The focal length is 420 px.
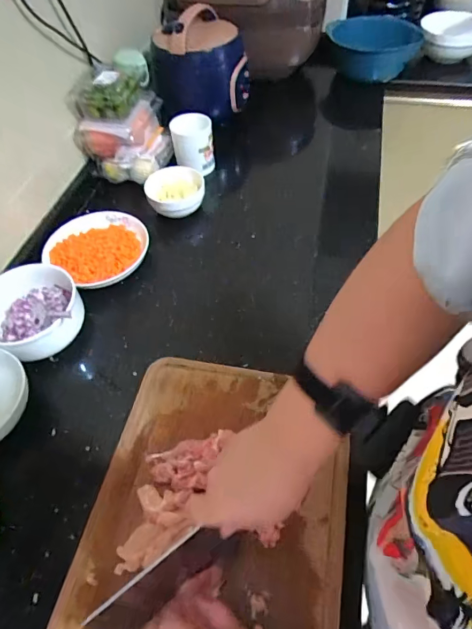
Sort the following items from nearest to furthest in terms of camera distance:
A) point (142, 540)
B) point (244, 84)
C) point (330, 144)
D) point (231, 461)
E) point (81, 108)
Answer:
point (231, 461), point (142, 540), point (81, 108), point (244, 84), point (330, 144)

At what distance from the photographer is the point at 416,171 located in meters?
1.595

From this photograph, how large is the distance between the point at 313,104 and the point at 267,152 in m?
0.222

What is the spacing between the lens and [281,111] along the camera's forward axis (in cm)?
125.0

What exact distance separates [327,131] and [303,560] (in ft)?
4.217

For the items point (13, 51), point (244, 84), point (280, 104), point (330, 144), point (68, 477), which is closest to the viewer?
point (68, 477)

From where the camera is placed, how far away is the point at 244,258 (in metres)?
0.746

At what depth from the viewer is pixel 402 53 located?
1100mm

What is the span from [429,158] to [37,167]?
133.3 centimetres

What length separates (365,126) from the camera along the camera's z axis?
1336mm

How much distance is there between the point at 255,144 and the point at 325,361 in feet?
3.873

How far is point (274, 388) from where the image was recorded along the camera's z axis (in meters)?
0.553

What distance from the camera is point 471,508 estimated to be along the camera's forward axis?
0.187 meters

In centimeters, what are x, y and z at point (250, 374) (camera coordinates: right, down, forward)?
(1.9, 8.2, 56.9)

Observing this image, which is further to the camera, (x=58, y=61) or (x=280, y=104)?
(x=280, y=104)

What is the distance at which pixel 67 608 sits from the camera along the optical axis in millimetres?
421

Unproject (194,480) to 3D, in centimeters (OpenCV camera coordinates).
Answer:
(-4.8, 19.1, 47.8)

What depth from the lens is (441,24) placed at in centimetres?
119.6

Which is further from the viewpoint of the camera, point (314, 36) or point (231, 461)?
point (314, 36)

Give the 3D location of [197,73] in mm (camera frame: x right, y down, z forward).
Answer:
(-89, -563, 970)

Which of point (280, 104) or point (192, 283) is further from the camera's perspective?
point (280, 104)

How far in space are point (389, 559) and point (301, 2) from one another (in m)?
1.164

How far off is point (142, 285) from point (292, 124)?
88.0cm
